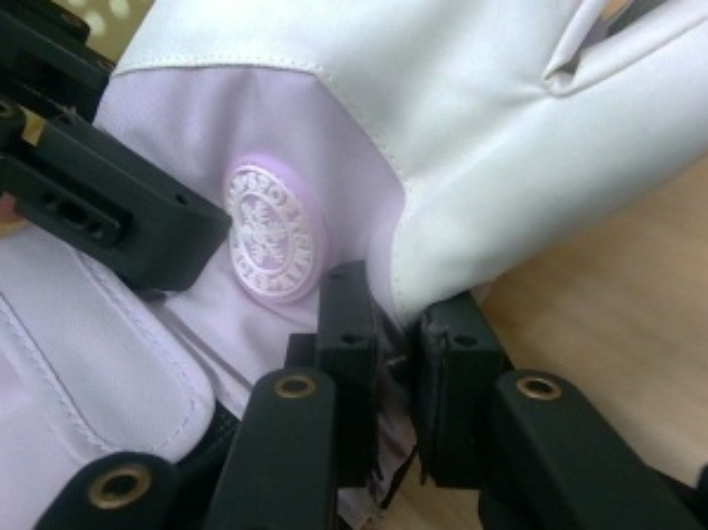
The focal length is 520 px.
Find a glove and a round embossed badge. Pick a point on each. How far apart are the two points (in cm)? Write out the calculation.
Glove: at (451, 131), depth ~ 8.3 cm
Round embossed badge: at (268, 235), depth ~ 9.7 cm
Offset across the image ~ 3.5 cm
Depth offset = 9.7 - 8.3 = 1.4 cm
Distance = sqrt(offset across the image**2 + depth offset**2) = sqrt(3.5**2 + 1.4**2) = 3.8 cm
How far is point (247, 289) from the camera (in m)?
0.105
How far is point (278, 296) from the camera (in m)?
0.104
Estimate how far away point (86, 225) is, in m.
0.087
